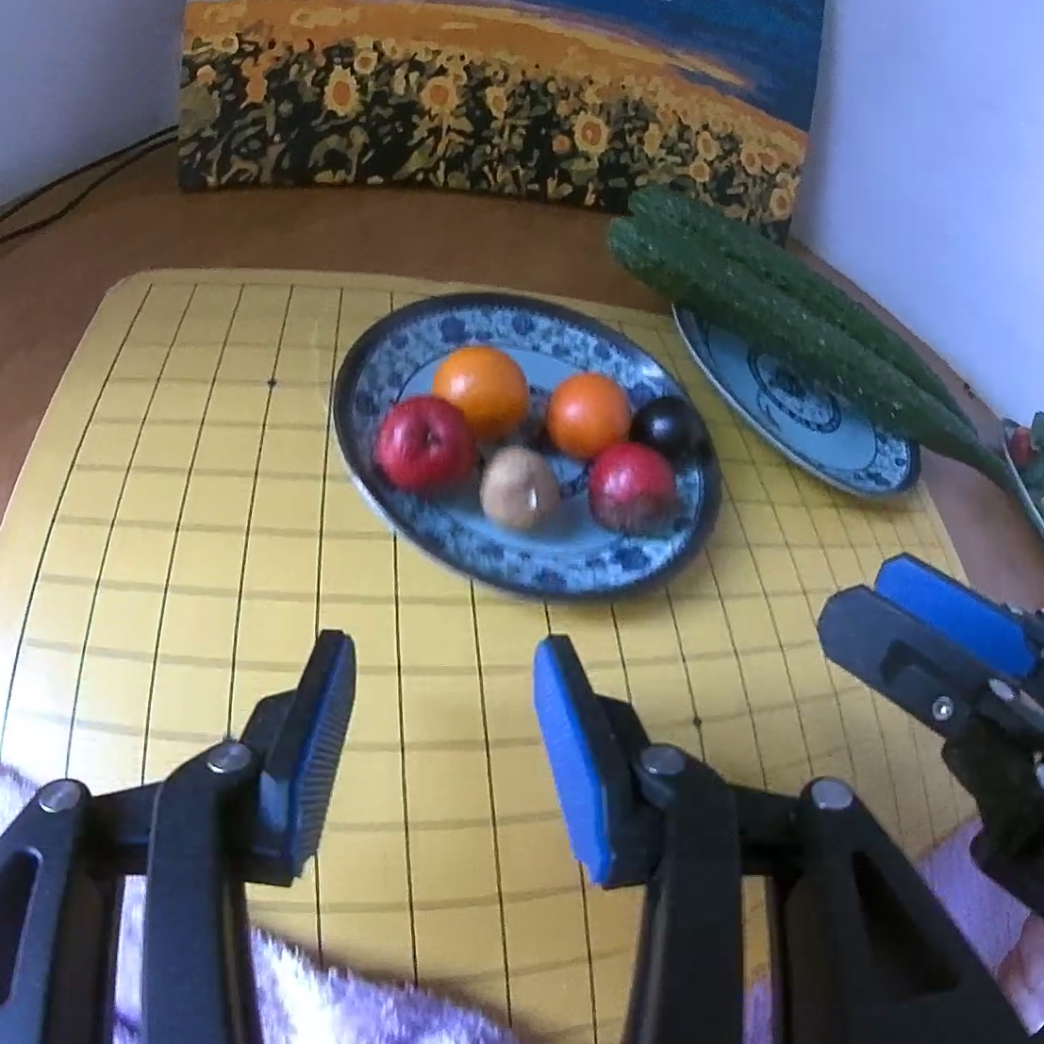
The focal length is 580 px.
Operator: How broad is the red apple at (424, 445)?
Robot: Looks like 2.9cm.
Operator: Of the sunflower painting at (545, 27) and the smooth matt yellow grid board at (189, 525), which has the smaller depth?
Robot: The smooth matt yellow grid board is nearer.
Operator: Depth reading at the red apple at (424, 445)?
Robot: 16.7cm, roughly.
Operator: Find the distance between the blue-patterned fruit plate at (566, 560) and the camera.
Robot: Depth: 18.3cm.
